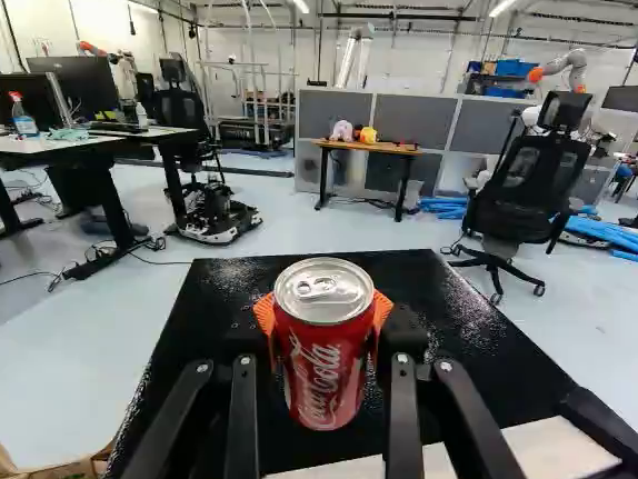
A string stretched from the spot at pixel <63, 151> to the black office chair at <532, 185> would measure 238 cm.
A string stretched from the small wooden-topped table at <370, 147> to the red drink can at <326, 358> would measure 254 cm.
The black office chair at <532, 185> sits 148 cm from the camera.
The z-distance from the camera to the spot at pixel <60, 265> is 180 cm.
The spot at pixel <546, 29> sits 591 cm from the camera.
